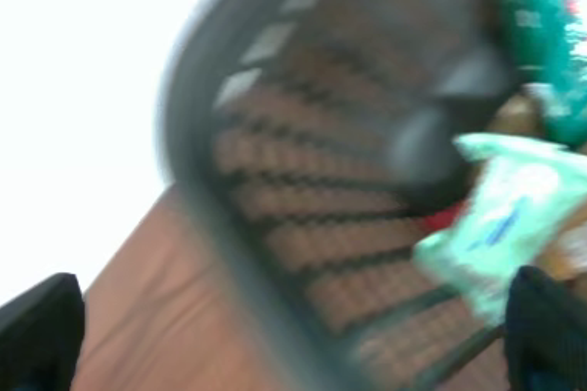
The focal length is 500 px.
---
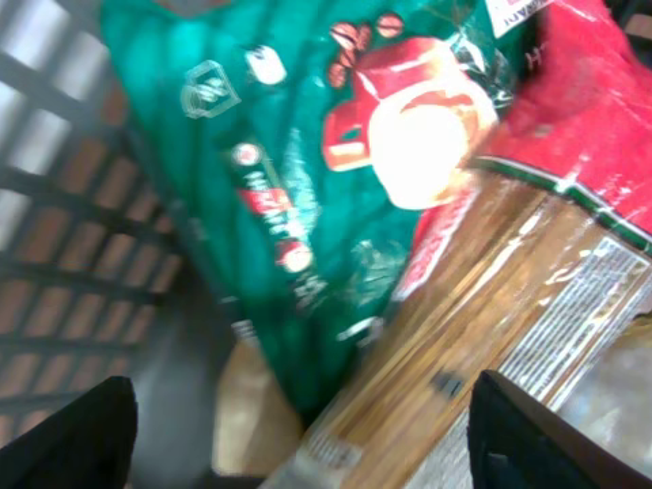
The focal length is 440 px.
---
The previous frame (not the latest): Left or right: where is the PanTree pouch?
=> right
